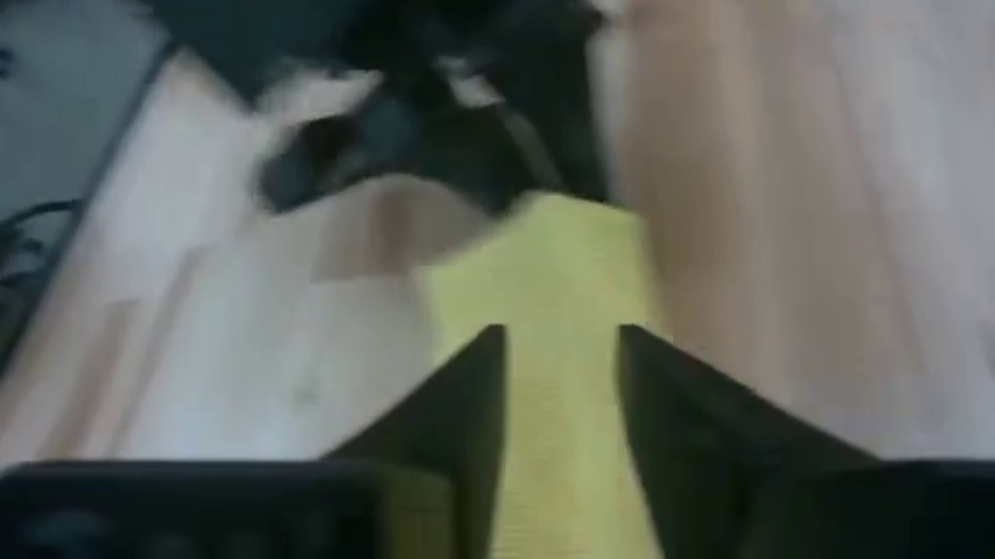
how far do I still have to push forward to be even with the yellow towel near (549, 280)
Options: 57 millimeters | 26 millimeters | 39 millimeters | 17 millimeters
57 millimeters
